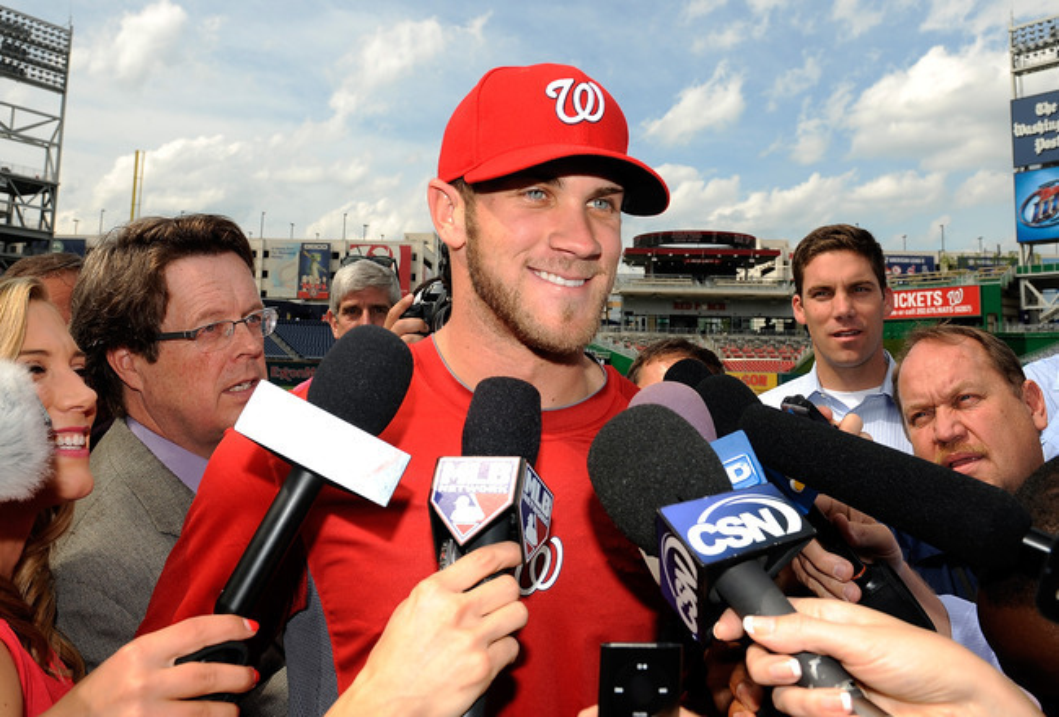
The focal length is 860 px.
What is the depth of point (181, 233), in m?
1.026
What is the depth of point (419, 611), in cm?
47.2
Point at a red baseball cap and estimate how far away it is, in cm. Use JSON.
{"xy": [544, 131], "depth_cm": 73.9}
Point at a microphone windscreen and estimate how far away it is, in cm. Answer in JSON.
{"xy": [893, 488], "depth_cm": 48.0}
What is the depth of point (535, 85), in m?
0.756
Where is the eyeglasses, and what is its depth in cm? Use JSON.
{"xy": [225, 329], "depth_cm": 104.7}
